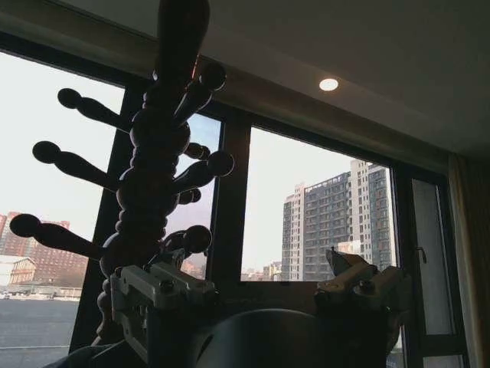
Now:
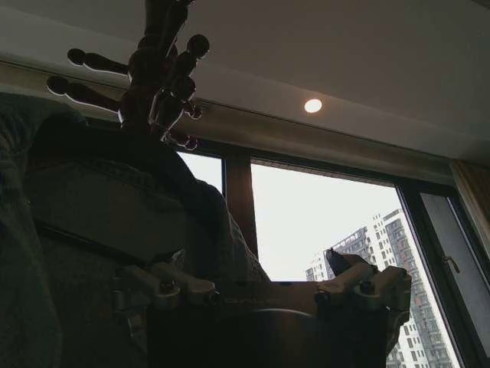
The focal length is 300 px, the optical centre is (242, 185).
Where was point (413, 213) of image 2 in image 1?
[399, 199]
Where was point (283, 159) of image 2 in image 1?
[285, 129]
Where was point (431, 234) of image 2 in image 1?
[410, 222]
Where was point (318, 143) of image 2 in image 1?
[324, 119]
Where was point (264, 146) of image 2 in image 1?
[267, 114]
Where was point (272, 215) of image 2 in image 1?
[264, 191]
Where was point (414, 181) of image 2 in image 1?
[410, 166]
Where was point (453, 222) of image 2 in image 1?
[434, 211]
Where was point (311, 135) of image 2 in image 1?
[319, 109]
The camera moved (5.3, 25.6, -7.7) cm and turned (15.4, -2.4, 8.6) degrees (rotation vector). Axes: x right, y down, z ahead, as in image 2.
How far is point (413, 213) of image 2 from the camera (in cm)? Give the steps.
Same point in image 1: (399, 199)
Lens distortion: small
With the camera's turn undone = (399, 199) rotated by (-15.4, 2.4, -8.6) degrees = (429, 257)
Parallax in y = 257 − 213 = 44 px
Pixels from centre = 257 − 185 = 72 px
Depth = (focal length × move down − pixels from centre × move ahead) ÷ parallax = (300 × 25.6 − 72 × (-7.7)) ÷ 44 = (7680 − (-554.4)) ÷ 44 = 8234.4 ÷ 44 = 187.1 cm
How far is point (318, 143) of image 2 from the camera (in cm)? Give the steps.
Same point in image 1: (324, 119)
Lens distortion: small
With the camera's turn undone = (324, 119) rotated by (-15.4, 2.4, -8.6) degrees = (331, 188)
Parallax in y = 188 − 143 = 45 px
Pixels from centre = 188 − 185 = 3 px
Depth = (focal length × move down − pixels from centre × move ahead) ÷ parallax = (300 × 25.6 − 3 × (-7.7)) ÷ 45 = (7680 − (-23.1)) ÷ 45 = 7703.1 ÷ 45 = 171.2 cm
